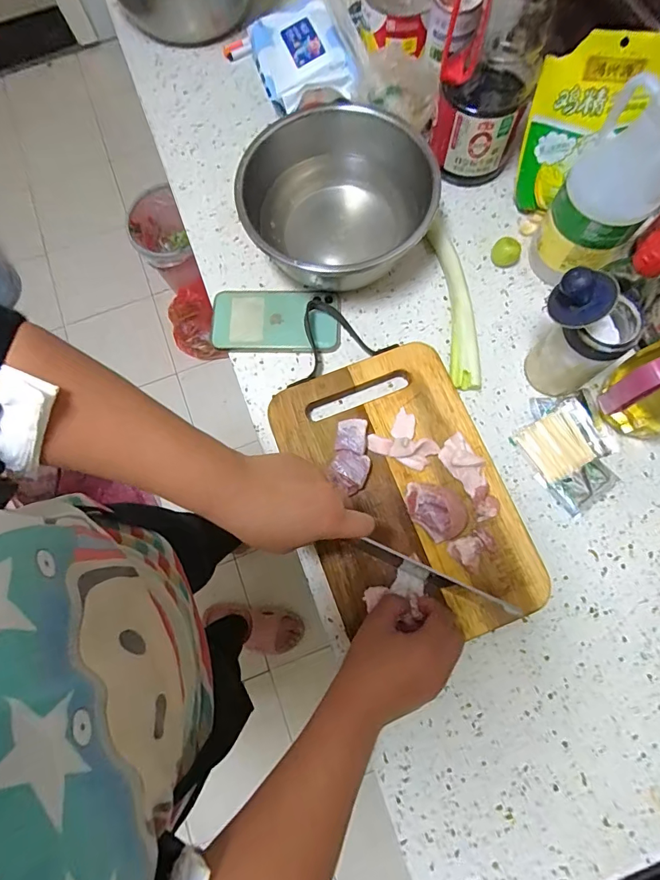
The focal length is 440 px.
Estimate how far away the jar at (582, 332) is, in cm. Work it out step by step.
Edges: (529, 384), (634, 304)
Actual size ≈ 12.8 cm
Size in the image = sqrt((634 - 529)^2 + (384 - 304)^2) = 132 px
Distance = focal length * actual size / size in the image = 440 * 12.8 / 132 = 42.7 cm
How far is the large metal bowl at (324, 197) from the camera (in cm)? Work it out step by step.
Edges: (234, 197), (440, 197)
Actual size ≈ 23.9 cm
Size in the image = 440 - 234 = 206 px
Distance = focal length * actual size / size in the image = 440 * 23.9 / 206 = 51.0 cm
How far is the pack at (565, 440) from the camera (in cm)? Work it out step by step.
Edges: (546, 483), (615, 439)
Actual size ≈ 8.8 cm
Size in the image = sqrt((615 - 546)^2 + (483 - 439)^2) = 82 px
Distance = focal length * actual size / size in the image = 440 * 8.8 / 82 = 47.2 cm
